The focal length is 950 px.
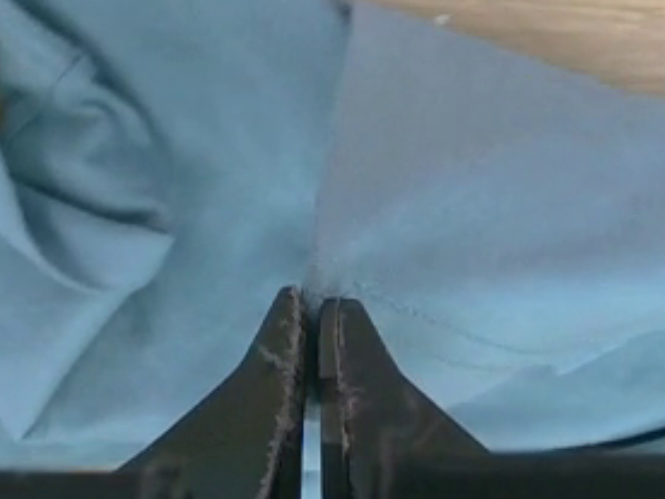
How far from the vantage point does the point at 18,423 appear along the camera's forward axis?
302 mm

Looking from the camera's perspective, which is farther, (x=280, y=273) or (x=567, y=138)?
(x=280, y=273)

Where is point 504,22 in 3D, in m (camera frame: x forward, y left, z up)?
(0.305, -0.056, 0.074)

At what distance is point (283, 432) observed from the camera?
91 mm

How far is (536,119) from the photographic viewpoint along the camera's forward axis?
287 millimetres

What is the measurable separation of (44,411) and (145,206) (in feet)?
0.24

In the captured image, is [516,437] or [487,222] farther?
[516,437]

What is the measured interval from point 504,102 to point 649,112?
4.7 cm

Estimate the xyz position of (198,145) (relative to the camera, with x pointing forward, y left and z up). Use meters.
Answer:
(0.299, 0.042, 0.033)

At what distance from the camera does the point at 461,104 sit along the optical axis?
28.6 cm

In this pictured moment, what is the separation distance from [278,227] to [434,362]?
6.6cm

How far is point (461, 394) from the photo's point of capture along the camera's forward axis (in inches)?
12.45

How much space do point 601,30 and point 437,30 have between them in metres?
0.06

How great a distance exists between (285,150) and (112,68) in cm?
6.0

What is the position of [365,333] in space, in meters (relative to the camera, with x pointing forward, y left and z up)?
(0.124, -0.004, -0.011)

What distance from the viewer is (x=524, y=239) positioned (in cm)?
28.6

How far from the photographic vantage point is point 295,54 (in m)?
0.29

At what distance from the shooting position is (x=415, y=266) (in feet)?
0.93

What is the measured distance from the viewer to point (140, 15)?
0.944ft

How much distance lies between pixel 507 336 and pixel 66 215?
14.2cm
